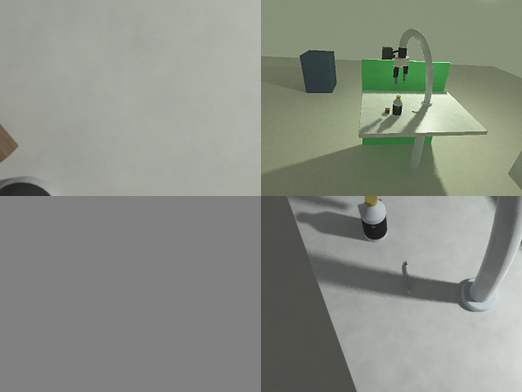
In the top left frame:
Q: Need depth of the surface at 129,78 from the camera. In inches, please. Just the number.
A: 14.1
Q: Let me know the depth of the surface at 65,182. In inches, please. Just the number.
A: 14.8
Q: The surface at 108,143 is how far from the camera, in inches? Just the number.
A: 14.5
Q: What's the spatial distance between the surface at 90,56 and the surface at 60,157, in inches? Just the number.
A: 3.9
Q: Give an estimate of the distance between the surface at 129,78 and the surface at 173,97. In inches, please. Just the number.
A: 1.8
